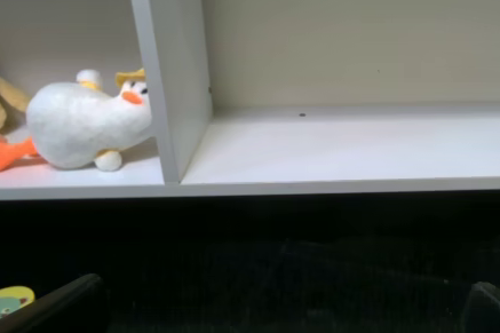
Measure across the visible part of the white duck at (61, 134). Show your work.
Real size: about 7.4 cm
Endpoints: (60, 84), (62, 168)
Size in the image = sqrt((62 - 60)^2 + (168 - 84)^2) = 84 px
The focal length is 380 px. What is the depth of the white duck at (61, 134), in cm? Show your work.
Distance from the camera = focal length * real size / size in the image = 380 * 7.4 / 84 = 33.5 cm
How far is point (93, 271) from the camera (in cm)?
34.7
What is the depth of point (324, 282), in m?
0.326
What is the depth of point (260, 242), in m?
0.375
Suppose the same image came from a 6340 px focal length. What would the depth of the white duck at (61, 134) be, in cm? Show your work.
Distance from the camera = focal length * real size / size in the image = 6340 * 7.4 / 84 = 558.5 cm
